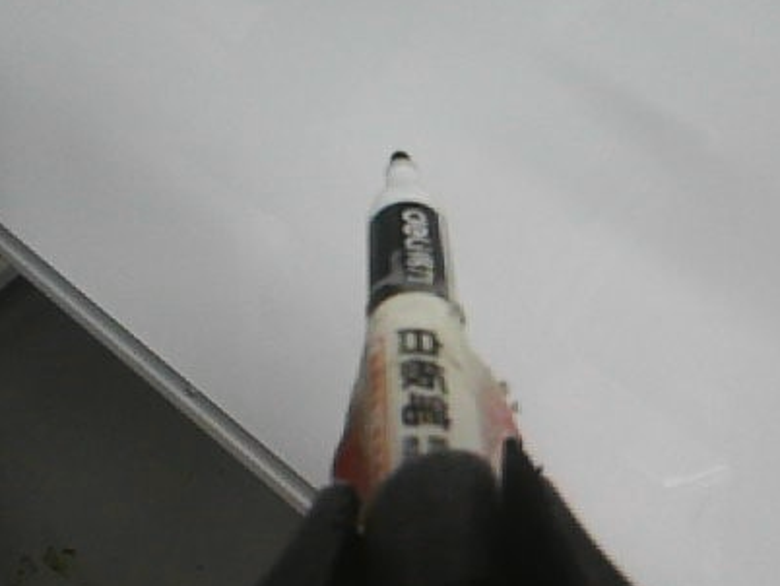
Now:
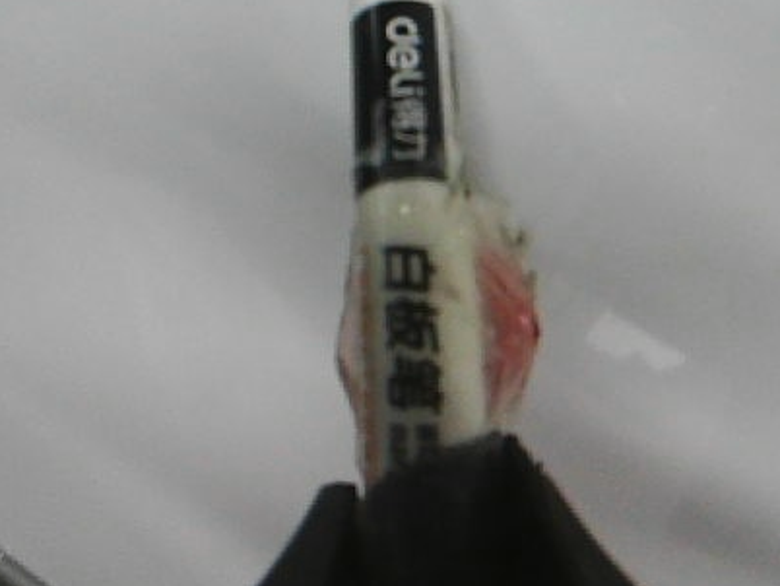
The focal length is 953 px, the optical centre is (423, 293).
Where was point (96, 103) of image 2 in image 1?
out of view
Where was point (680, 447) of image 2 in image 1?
[754, 157]
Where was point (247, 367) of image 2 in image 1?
[472, 150]
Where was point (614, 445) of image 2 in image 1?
[714, 161]
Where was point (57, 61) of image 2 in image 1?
out of view
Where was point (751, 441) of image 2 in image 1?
out of view
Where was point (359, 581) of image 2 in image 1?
on the gripper
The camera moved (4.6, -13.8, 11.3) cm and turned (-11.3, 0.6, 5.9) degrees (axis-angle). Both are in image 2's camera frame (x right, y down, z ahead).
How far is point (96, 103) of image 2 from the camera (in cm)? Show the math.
Match in image 1: out of view, so can't triangulate
Depth by eye: about 20.3 cm
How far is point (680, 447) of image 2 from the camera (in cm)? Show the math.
Match in image 1: (754, 157)
Lens distortion: small
With the camera's turn undone = (754, 157) rotated by (11.3, -0.6, -5.9) degrees = (734, -77)
Shift in y = -77 - 447 = -524 px
Pixels from centre = -77 - 293 = -370 px
Depth = (focal length * move down - pixels from centre * move ahead) / shift = (953 * (-13.8) - (-370) * 11.3) / (-524) = (-13151.4 - (-4181)) / (-524) = -8970.4 / (-524) = 17.1 cm
